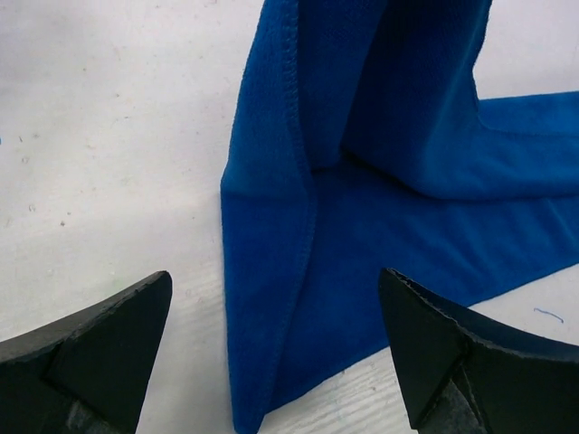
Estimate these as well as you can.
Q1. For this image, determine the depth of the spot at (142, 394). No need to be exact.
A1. 0.12 meters

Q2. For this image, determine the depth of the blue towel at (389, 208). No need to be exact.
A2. 0.23 meters

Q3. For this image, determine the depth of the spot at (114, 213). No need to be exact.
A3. 0.20 meters

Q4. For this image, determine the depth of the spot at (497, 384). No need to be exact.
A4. 0.07 meters

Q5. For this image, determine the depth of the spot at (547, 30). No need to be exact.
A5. 0.36 meters

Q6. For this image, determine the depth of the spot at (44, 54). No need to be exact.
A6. 0.22 meters

